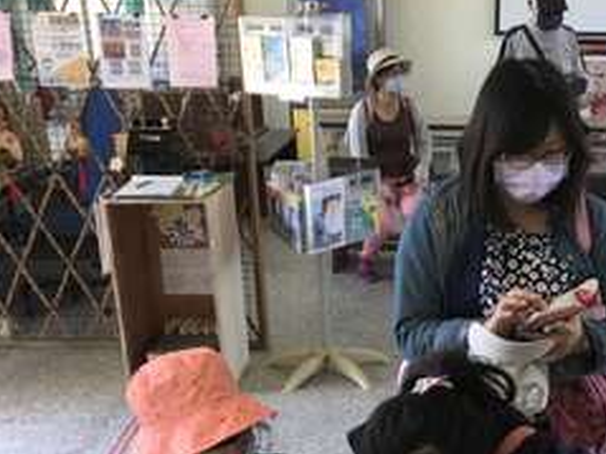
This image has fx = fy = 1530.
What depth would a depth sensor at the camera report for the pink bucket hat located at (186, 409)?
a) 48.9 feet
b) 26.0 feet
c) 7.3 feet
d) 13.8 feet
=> c) 7.3 feet
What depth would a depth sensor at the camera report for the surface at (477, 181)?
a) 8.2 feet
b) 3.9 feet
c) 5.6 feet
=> a) 8.2 feet
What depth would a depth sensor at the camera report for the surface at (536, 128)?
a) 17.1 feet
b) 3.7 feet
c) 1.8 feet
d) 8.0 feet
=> d) 8.0 feet
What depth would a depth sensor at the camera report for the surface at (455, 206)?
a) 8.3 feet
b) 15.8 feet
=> a) 8.3 feet
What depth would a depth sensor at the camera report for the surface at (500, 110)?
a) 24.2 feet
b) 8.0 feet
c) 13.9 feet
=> b) 8.0 feet
